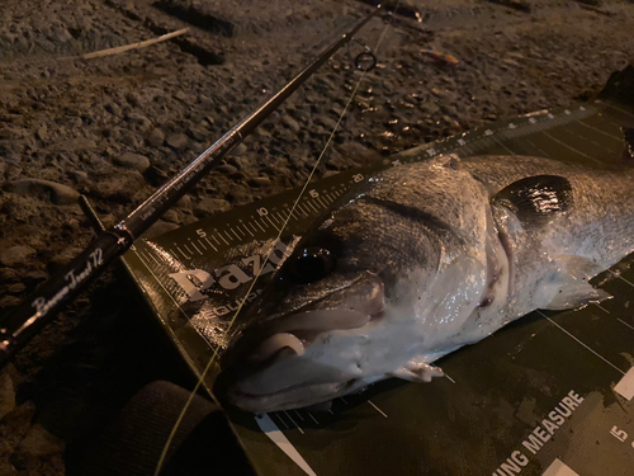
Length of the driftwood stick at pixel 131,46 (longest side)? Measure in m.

0.130 meters

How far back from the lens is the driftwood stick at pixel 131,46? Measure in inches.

22.5 inches

